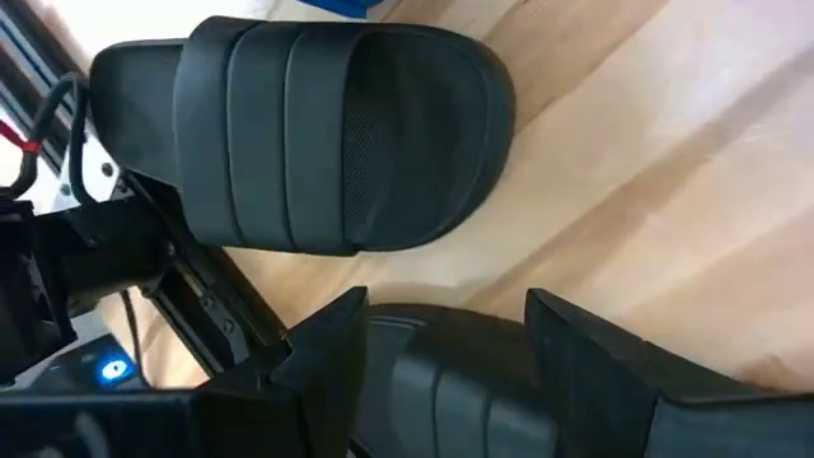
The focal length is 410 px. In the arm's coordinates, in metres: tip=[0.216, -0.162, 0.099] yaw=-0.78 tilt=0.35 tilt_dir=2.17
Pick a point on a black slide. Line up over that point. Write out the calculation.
Black slide: pixel (483, 393)
Where the gripper would land: (501, 220)
Offset right in the picture ≈ 0.005 m (measured in the arm's xy plane; from this camera angle, the point appears left of the landing spot)
Offset up in the picture ≈ -0.055 m
Picture right, in the arm's axes = (cos(yaw), sin(yaw)) = (cos(-0.78), sin(-0.78)) = (0.711, -0.703)
Picture up, in the arm's axes = (-sin(yaw), cos(yaw)) = (0.703, 0.711)
Move = offset right × picture right + offset up × picture up = 0.005 × (0.711, -0.703) + (-0.055) × (0.703, 0.711) = (-0.035, -0.043) m
Goal = tip + move = (0.216, -0.162) + (-0.035, -0.043) = (0.181, -0.205) m
Length of the move = √((-0.035)² + (-0.043)²) = 0.055 m
Lined up to begin with (within 0.02 m)? 0.055 ≥ 0.02, so no
